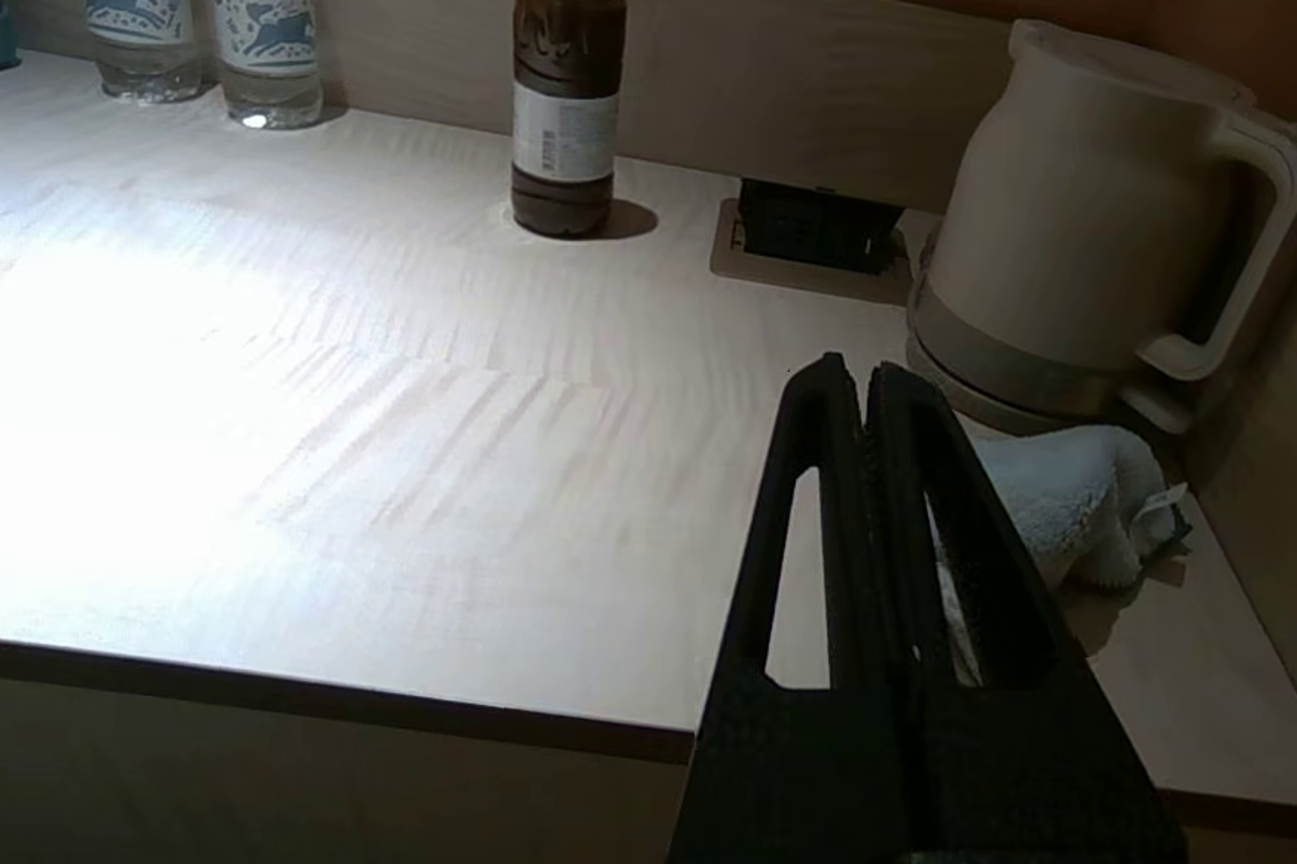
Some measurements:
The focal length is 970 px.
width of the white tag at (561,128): 0.059 m.
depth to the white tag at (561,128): 0.569 m.
